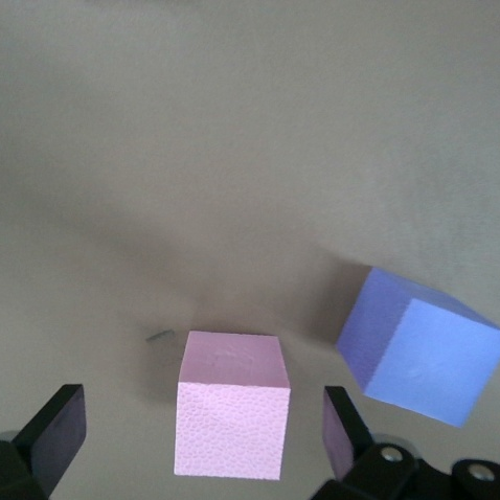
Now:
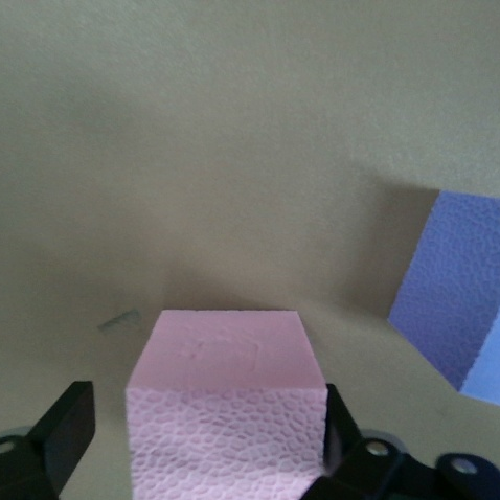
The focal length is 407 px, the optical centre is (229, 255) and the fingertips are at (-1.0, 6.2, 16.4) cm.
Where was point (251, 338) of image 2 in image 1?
[247, 354]
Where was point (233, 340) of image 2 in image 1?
[237, 355]
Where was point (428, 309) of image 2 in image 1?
[355, 342]
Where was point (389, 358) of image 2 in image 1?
[335, 369]
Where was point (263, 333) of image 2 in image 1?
[255, 351]
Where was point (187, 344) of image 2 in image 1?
[209, 356]
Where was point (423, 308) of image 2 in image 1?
[353, 341]
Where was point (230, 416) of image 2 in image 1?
[236, 401]
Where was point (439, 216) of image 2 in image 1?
[369, 284]
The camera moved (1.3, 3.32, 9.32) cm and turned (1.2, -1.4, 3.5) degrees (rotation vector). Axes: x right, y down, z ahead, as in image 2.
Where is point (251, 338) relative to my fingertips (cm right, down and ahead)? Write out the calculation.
In image 1: (247, 354)
Lens distortion: small
Corrected for the turn = (247, 354) rotated by (-1.2, 1.4, -3.5) degrees = (263, 362)
Shift in y = 362 - 338 = 24 px
Pixels from centre = 362 - 255 = 107 px
Depth = (focal length * move down - pixels from centre * move ahead) / shift = (407 * 3.32 - 107 * 9.32) / 24 = (1351.24 - 997.24) / 24 = 354 / 24 = 14.8 cm
Right of the camera = (x - centre x) * depth / focal length = (251 - 229) * 14.8 / 407 = 0.8 cm
Down from the camera = (y - centre y) * depth / focal length = (338 - 255) * 14.8 / 407 = 3.0 cm
From the fingertips = (right, down, depth) - fingertips = (0.8, 3.0, 14.8) - (-1.0, 6.2, 16.4) = (1.8, -3.2, -1.6) cm
Between the fingers? no
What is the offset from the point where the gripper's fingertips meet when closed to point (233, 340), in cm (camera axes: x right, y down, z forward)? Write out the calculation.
In image 1: (237, 355)
Lens distortion: small
Corrected for the turn = (237, 355) rotated by (-1.2, 1.4, -3.5) degrees = (253, 363)
Shift in y = 363 - 340 = 23 px
Pixels from centre = 363 - 255 = 108 px
Depth = (focal length * move down - pixels from centre * move ahead) / shift = (407 * 3.32 - 108 * 9.32) / 23 = (1351.24 - 1006.56) / 23 = 344.68 / 23 = 15.0 cm
Right of the camera = (x - centre x) * depth / focal length = (233 - 229) * 15.0 / 407 = 0.1 cm
Down from the camera = (y - centre y) * depth / focal length = (340 - 255) * 15.0 / 407 = 3.1 cm
From the fingertips = (right, down, depth) - fingertips = (0.1, 3.1, 15.0) - (-1.0, 6.2, 16.4) = (1.1, -3.1, -1.4) cm
Between the fingers? no
